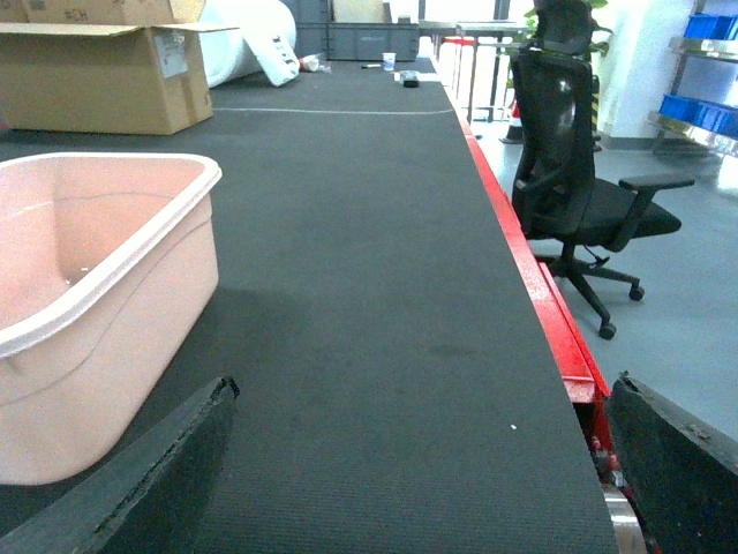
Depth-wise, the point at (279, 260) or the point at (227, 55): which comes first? The point at (279, 260)
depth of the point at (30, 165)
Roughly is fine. 472 mm
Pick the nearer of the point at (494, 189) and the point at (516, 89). The point at (494, 189)
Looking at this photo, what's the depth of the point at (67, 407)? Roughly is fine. 287 mm
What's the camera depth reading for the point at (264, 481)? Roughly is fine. 329 mm
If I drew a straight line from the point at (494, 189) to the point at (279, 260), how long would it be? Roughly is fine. 448 mm
